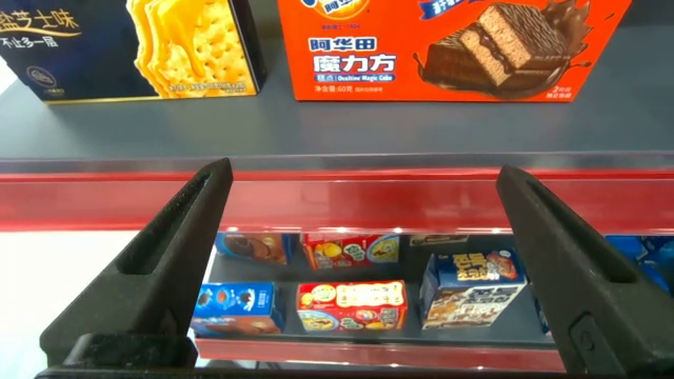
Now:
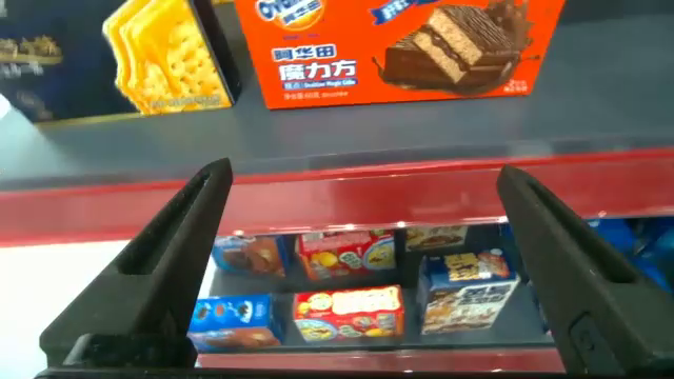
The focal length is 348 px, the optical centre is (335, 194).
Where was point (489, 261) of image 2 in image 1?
[497, 263]
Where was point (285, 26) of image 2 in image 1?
[326, 15]
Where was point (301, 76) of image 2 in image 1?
[336, 68]
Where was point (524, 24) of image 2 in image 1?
[582, 28]
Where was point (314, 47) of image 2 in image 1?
[354, 39]
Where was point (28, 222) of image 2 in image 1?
[37, 208]
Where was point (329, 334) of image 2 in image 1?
[330, 325]
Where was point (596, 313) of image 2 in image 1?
on the gripper
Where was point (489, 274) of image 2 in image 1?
[497, 275]
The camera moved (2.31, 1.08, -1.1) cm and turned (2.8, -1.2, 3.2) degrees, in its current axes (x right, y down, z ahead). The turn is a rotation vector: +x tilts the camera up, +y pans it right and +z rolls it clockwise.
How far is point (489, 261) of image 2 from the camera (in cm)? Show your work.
In image 1: (497, 263)
Lens distortion: small
Corrected for the turn = (497, 263) rotated by (-2.8, 1.2, -3.2) degrees = (512, 272)
Shift in x = 512 - 489 = 23 px
Pixels from centre = 512 - 335 = 177 px
Depth = (focal length * move right - pixels from centre * move ahead) / shift = (348 * 2.31 - 177 * (-1.1)) / 23 = (803.88 - (-194.7)) / 23 = 998.58 / 23 = 43.4 cm
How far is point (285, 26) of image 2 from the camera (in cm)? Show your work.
In image 1: (326, 15)
Lens distortion: small
Corrected for the turn = (326, 15) rotated by (-2.8, 1.2, -3.2) degrees = (324, 37)
Shift in x = 324 - 285 = 39 px
Pixels from centre = 324 - 335 = -11 px
Depth = (focal length * move right - pixels from centre * move ahead) / shift = (348 * 2.31 - (-11) * (-1.1)) / 39 = (803.88 - 12.1) / 39 = 791.78 / 39 = 20.3 cm
